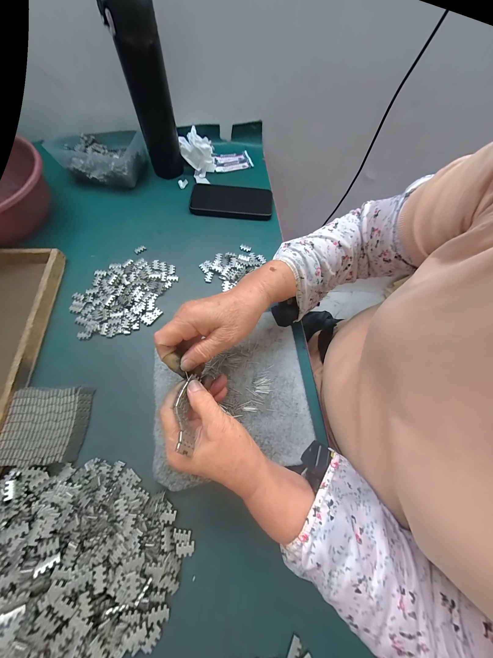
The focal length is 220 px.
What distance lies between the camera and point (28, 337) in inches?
12.15

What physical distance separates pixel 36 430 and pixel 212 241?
382mm

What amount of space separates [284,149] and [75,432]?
2.500 ft

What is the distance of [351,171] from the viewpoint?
623 mm

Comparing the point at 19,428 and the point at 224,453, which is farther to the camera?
the point at 19,428

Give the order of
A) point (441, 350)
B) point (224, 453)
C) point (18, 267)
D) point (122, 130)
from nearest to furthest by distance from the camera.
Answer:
point (441, 350) < point (224, 453) < point (18, 267) < point (122, 130)

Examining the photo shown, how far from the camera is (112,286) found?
0.363 metres

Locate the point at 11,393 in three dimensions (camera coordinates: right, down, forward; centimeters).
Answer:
(-29.9, 8.2, 27.8)

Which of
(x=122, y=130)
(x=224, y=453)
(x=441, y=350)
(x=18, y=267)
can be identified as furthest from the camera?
(x=122, y=130)

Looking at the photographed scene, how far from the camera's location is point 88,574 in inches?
8.36

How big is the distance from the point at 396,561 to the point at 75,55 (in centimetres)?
81.6

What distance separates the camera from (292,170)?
659 mm

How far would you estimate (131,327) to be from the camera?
338 millimetres

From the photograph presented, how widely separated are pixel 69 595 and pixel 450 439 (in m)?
0.363

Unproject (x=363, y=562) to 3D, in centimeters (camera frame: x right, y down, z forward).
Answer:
(10.2, 20.4, 19.2)

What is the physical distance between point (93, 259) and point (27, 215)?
115 millimetres

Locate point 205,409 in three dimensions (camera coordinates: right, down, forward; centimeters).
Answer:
(-4.1, 8.0, 21.5)

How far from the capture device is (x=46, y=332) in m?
0.329

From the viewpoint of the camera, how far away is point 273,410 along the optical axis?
0.975 ft

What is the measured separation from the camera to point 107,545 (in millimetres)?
224

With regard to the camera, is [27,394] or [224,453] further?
[27,394]

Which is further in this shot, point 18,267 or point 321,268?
point 18,267

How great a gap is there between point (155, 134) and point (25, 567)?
63.6 cm
